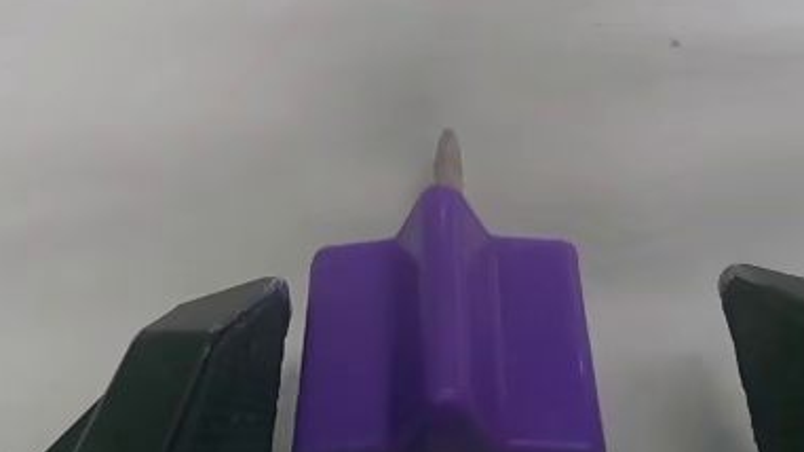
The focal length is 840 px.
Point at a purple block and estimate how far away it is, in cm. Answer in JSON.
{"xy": [448, 358], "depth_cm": 7.7}
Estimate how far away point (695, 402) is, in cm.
10.5
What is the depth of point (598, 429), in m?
0.082
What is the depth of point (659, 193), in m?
0.136
